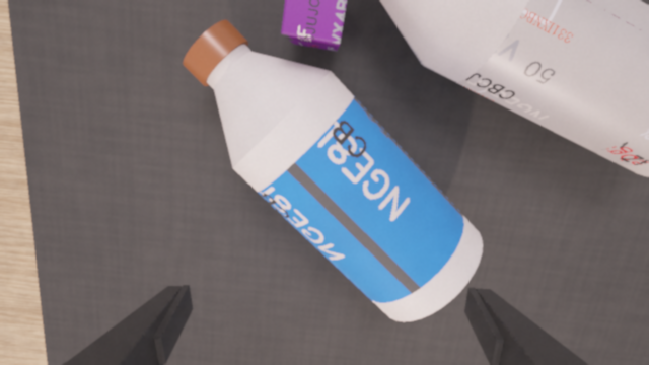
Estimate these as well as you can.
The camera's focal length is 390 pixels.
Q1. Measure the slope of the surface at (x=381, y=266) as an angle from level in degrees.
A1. 16

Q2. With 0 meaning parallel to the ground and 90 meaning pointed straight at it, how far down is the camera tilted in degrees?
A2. 74

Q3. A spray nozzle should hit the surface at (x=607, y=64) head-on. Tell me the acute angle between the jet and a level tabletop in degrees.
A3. 82

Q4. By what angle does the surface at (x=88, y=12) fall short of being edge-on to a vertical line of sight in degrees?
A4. 90

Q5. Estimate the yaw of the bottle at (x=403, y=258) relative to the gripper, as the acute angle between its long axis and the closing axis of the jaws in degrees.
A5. 46

